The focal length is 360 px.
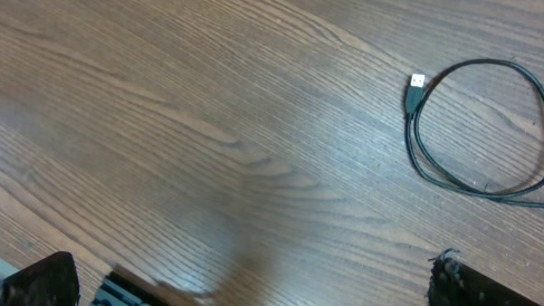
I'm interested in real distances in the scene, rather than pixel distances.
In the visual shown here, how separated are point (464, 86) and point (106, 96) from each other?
0.399 m

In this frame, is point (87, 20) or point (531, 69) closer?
point (531, 69)

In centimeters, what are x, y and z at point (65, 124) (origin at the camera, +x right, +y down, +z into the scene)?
(-24.6, -3.4, 41.9)

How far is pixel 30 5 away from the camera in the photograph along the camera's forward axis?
0.422 meters

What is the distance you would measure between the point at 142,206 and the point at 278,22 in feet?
0.851

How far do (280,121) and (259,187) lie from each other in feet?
0.252

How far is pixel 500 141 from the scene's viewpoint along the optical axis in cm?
38.9

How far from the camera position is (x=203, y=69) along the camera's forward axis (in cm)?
40.9

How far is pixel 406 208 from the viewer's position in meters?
0.396

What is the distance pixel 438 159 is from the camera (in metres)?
0.393

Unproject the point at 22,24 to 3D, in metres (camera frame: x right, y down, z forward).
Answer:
(-0.303, -0.157, 0.422)

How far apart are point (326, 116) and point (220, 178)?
136 mm

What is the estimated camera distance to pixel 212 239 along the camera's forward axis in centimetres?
40.9

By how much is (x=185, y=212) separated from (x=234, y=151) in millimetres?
89

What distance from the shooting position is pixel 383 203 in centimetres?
39.7

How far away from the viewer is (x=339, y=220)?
0.400 m

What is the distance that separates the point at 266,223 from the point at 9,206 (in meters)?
0.312

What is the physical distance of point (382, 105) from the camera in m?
0.396

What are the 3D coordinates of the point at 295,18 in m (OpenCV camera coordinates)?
(0.026, -0.150, 0.402)
